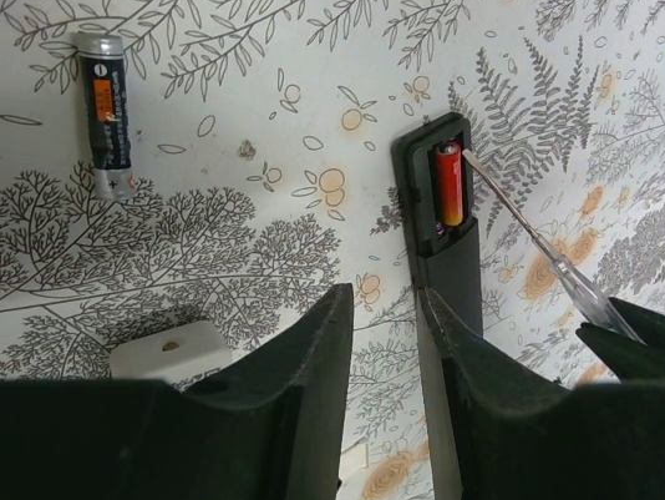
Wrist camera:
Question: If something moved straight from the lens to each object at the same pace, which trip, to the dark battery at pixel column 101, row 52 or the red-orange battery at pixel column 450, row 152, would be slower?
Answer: The red-orange battery.

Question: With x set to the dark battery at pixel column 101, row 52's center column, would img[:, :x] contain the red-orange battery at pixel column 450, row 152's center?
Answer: No.

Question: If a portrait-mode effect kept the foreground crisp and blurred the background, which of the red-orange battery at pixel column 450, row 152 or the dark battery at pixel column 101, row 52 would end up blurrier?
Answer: The red-orange battery.

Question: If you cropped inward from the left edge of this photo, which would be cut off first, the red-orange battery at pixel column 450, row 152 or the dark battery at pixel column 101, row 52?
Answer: The dark battery.

